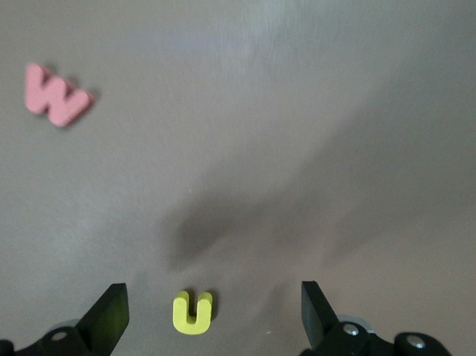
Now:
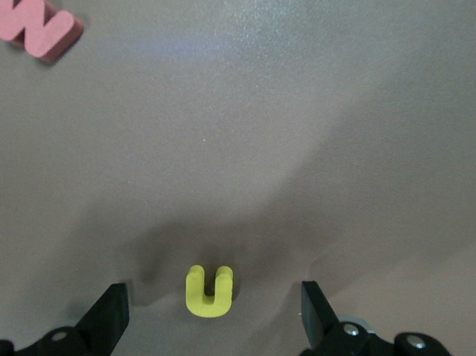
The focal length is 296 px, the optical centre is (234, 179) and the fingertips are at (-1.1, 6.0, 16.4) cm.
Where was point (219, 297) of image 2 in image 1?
[201, 317]
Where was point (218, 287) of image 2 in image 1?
[200, 310]
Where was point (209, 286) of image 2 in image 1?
[192, 308]
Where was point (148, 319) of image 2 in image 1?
[140, 333]
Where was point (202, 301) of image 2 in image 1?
[186, 321]
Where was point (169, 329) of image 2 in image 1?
[158, 344]
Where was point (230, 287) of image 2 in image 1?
[209, 309]
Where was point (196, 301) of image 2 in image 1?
[181, 321]
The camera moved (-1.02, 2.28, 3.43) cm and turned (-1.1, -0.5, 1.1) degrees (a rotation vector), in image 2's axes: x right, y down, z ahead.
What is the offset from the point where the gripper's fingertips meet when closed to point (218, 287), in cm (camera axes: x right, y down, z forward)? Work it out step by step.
Match in image 1: (200, 310)
Lens distortion: small
Corrected for the turn = (200, 310) rotated by (1.1, 0.5, -1.1) degrees = (205, 304)
Parallax in y = 304 - 287 = 17 px
Pixels from centre = 304 - 179 = 125 px
Depth = (focal length * move down - pixels from centre * move ahead) / parallax = (296 * 2.28 - 125 * 3.43) / 17 = (674.88 - 428.75) / 17 = 246.13 / 17 = 14.5 cm
Right of the camera = (x - centre x) * depth / focal length = (218 - 234) * 14.5 / 296 = -0.8 cm
Down from the camera = (y - centre y) * depth / focal length = (287 - 179) * 14.5 / 296 = 5.3 cm
From the fingertips = (right, down, depth) - fingertips = (-0.8, 5.3, 14.5) - (-1.1, 6.0, 16.4) = (0.3, -0.7, -1.9) cm
If I closed now, would that point be between the fingertips? yes
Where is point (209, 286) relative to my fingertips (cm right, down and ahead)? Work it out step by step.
Match in image 1: (192, 308)
Lens distortion: small
Corrected for the turn = (192, 308) rotated by (1.1, 0.5, -1.1) degrees = (197, 302)
Parallax in y = 302 - 286 = 16 px
Pixels from centre = 302 - 179 = 123 px
Depth = (focal length * move down - pixels from centre * move ahead) / parallax = (296 * 2.28 - 123 * 3.43) / 16 = (674.88 - 421.89) / 16 = 252.99 / 16 = 15.8 cm
Right of the camera = (x - centre x) * depth / focal length = (209 - 234) * 15.8 / 296 = -1.3 cm
Down from the camera = (y - centre y) * depth / focal length = (286 - 179) * 15.8 / 296 = 5.7 cm
From the fingertips = (right, down, depth) - fingertips = (-1.3, 5.7, 15.8) - (-1.1, 6.0, 16.4) = (-0.2, -0.3, -0.6) cm
If I closed now, would that point be between the fingertips? yes
